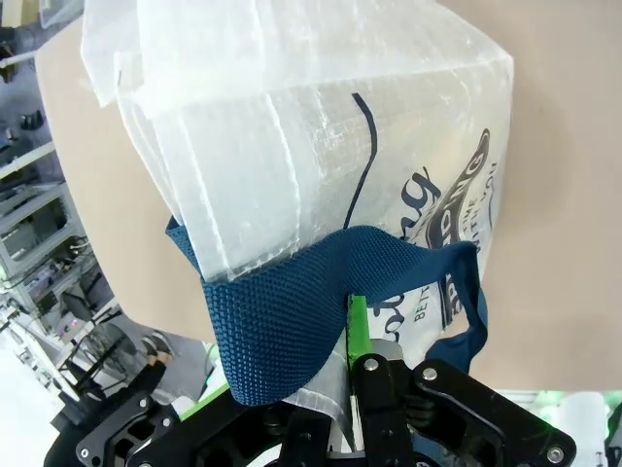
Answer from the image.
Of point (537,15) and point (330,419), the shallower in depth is point (330,419).
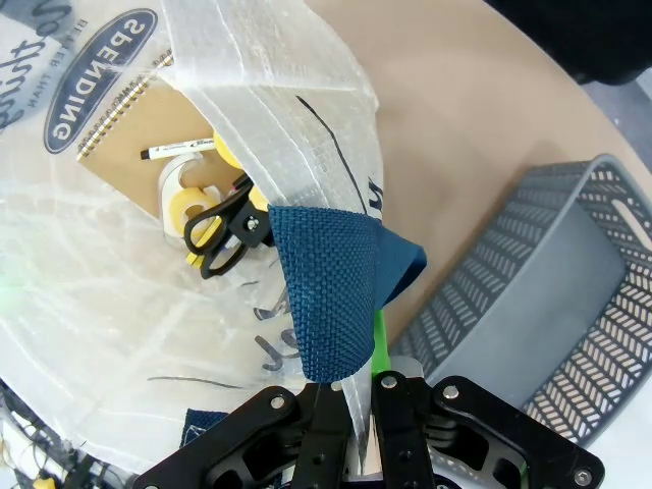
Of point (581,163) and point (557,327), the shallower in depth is point (581,163).
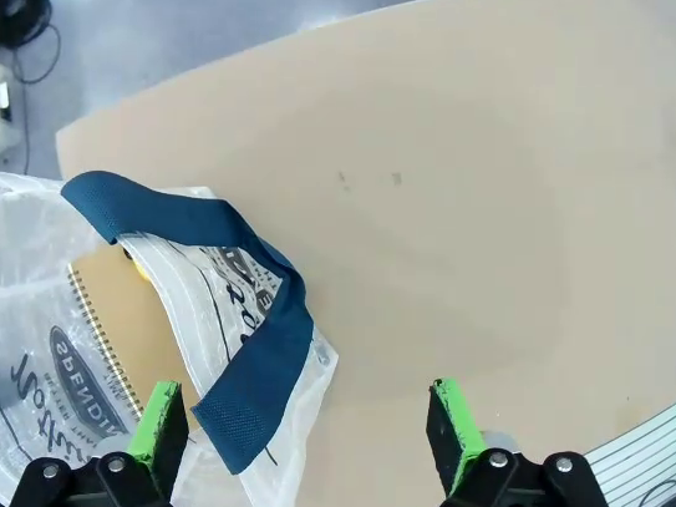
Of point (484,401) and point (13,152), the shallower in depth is point (484,401).
